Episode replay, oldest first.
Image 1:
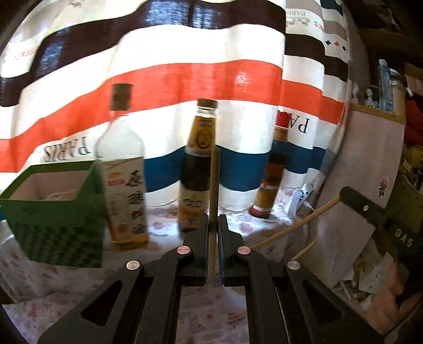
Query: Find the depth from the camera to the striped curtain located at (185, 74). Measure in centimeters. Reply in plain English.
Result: Approximately 20.6 cm.
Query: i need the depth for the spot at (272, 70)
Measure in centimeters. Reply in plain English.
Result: Somewhere near 18.8 cm.
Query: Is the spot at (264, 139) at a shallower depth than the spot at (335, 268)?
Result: yes
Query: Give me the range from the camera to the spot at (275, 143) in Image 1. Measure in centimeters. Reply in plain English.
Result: Somewhere near 33.1 cm.
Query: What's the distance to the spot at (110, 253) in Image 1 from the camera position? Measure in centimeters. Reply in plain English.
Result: It's about 21.7 cm away.
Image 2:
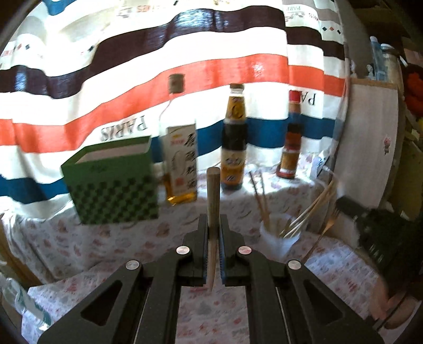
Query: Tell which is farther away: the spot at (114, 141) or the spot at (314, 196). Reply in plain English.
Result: Looks like the spot at (314, 196).
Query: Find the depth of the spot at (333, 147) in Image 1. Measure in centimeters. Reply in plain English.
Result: Looks like 32.3 cm.
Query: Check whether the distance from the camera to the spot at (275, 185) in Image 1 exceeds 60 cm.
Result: no
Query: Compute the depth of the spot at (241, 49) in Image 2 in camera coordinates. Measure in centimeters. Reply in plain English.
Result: The spot at (241, 49) in Image 2 sits about 26.5 cm away.
